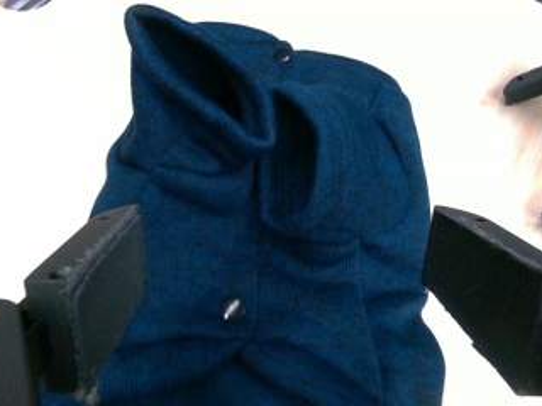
Which object has the greater depth, the point at (x=392, y=141) or the point at (x=437, y=281)?
The point at (x=392, y=141).
Roughly how far is the point at (x=56, y=227) from the blue garment at (x=266, y=246) in the actual scene (metres)?
Around 0.123 meters.
What's the distance from my viewpoint to the blue garment at (x=266, y=246) (metres)?
Around 0.189 meters.
